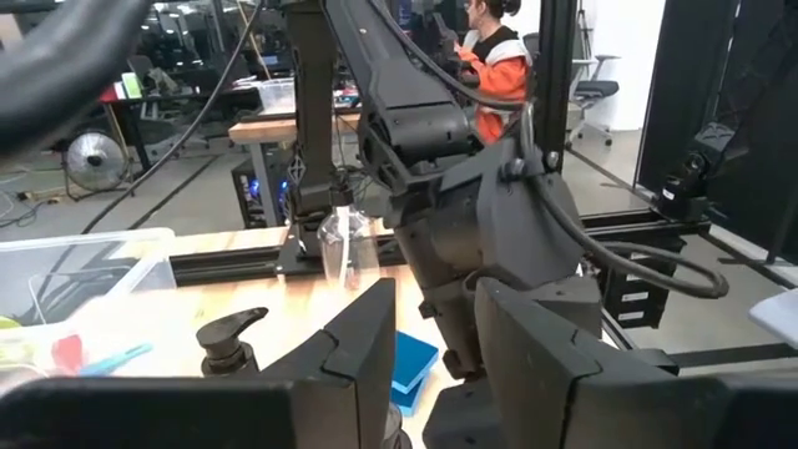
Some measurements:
Quick question: if the gripper goes left, does it move toward the bottle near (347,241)?
A. No
B. Yes
Answer: B.
Advancing 20 cm: do the gripper fingertips stop short of the bottle?
A. No
B. Yes
Answer: B.
The blue sponge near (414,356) doesn't move. Which direction in the frame, up or down, does the bottle have to travel to reach it?
A. down
B. up
Answer: A.
